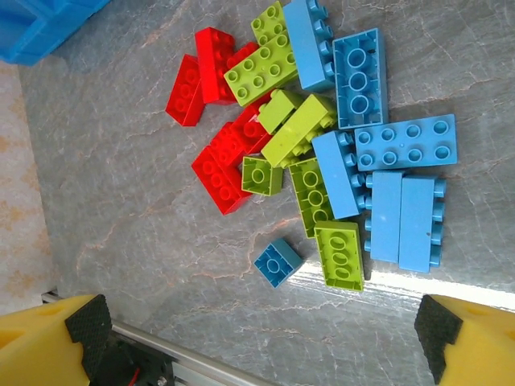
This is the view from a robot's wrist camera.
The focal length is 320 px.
Prompt: Which way should a virtual pan shift the view, left or right, so that the lime brick at [339, 243] drifts toward the centre?
A. left B. right
Response: B

Prompt: To slide the lime brick at [339, 243] to the horizontal centre of the photo, which way should it move, right or left?
A. left B. right
Response: A

Prompt: Looking through the camera, which side of the light-blue brick at [333, 146] does the red lego at [185, 108] not sit on, left or right?
A. left B. right
Response: B

Prompt: Which way would a fan aimed from the light-blue brick at [333, 146] at the red lego at [185, 108] push the air, left or right as seen by the camera?
A. left B. right
Response: A

